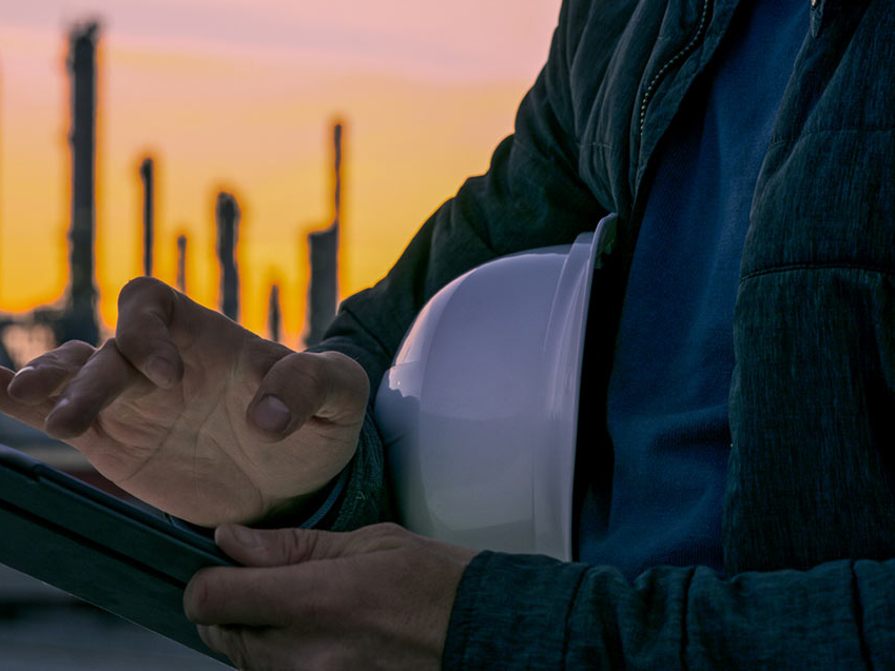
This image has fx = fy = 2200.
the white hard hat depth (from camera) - 5 feet
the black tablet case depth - 4 feet
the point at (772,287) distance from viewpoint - 4 feet
